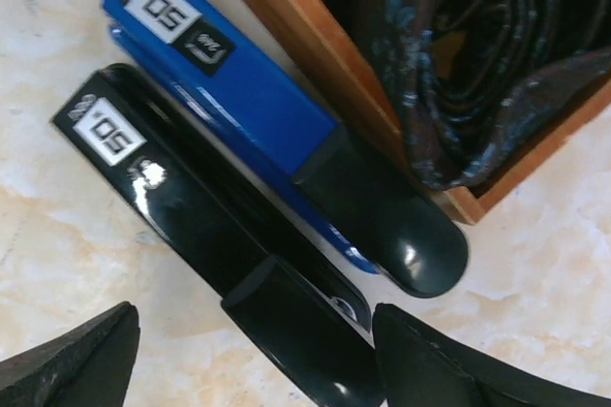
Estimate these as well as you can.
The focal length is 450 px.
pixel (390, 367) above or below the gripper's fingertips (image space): Below.
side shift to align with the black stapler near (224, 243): Left: 0.4 inches.
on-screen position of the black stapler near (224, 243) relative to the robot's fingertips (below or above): Above.
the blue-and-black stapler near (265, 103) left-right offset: Right: 0.1 inches.
